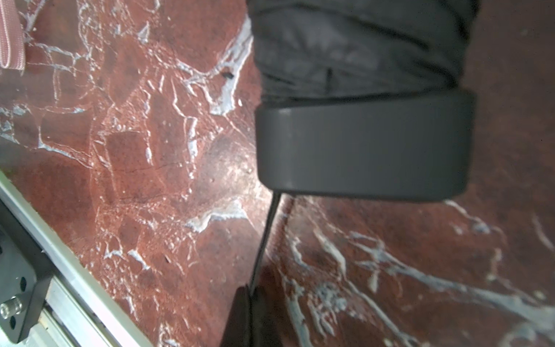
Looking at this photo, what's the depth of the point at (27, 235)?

Roughly 5.9 in.

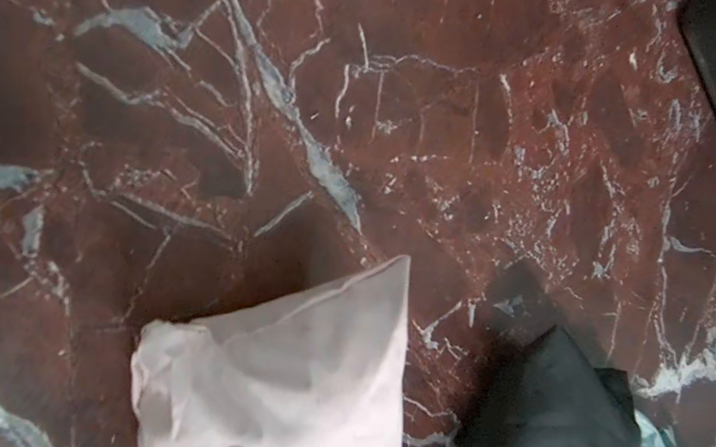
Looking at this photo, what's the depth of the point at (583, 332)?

Roughly 11.5 in.

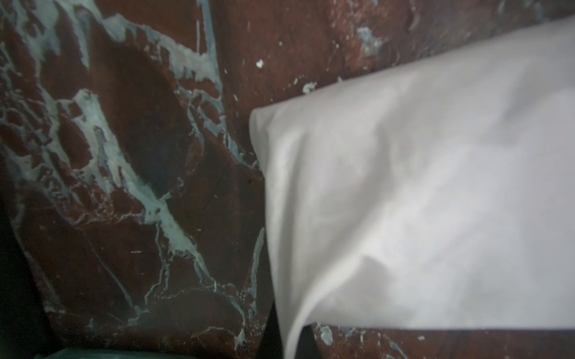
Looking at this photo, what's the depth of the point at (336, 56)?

Roughly 3.0 in.

